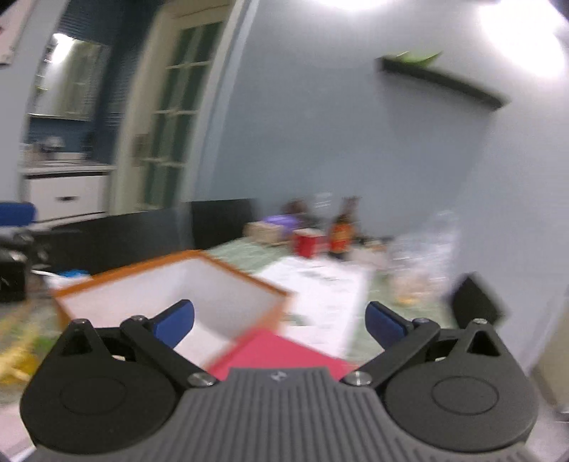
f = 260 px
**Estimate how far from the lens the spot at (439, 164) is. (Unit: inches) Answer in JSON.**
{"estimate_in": 38.4}

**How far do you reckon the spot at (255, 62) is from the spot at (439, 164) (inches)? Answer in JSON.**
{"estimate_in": 40.5}

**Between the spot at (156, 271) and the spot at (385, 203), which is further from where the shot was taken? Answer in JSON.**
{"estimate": "spot at (385, 203)"}

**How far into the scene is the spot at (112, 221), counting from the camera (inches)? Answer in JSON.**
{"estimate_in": 21.0}

